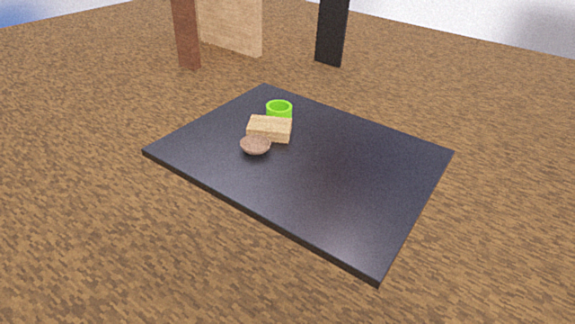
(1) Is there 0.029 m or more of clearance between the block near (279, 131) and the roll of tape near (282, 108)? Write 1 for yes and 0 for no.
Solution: 0
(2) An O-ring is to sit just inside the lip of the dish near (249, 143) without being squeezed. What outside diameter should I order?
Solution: approx. 0.093 m
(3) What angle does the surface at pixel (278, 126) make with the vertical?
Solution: approx. 90 deg
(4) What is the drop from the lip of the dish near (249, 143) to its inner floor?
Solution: approx. 0.022 m
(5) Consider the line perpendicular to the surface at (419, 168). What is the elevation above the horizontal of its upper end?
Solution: approx. 90 deg
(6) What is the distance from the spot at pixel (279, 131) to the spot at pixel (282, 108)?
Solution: approx. 0.197 m
